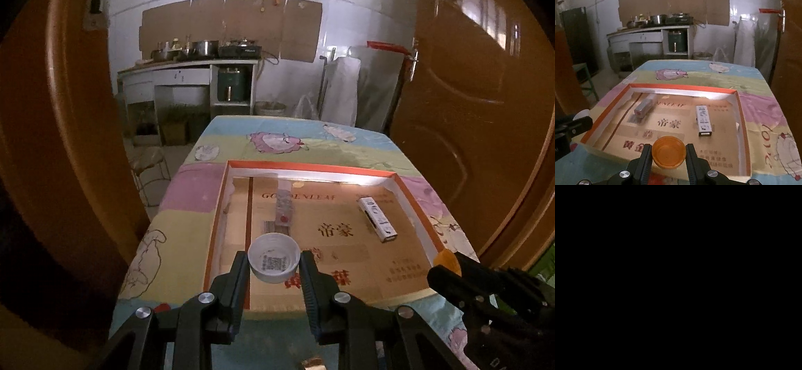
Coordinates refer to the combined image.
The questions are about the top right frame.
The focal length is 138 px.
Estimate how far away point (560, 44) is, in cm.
22.5
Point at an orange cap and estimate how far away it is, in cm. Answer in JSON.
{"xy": [669, 155], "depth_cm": 11.7}
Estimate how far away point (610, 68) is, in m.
2.534
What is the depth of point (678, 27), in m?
1.370
